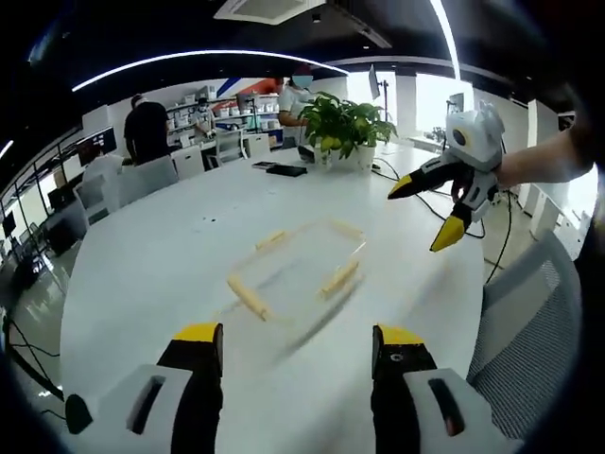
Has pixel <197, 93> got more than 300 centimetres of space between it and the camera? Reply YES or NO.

YES.

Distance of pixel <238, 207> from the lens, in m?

Looks like 0.535 metres.

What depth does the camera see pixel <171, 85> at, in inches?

Somewhere near 138.6 inches.

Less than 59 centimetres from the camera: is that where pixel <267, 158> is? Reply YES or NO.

NO.

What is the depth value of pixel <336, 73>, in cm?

478.1 centimetres or so.

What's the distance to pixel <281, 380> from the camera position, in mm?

It's about 173 millimetres away.

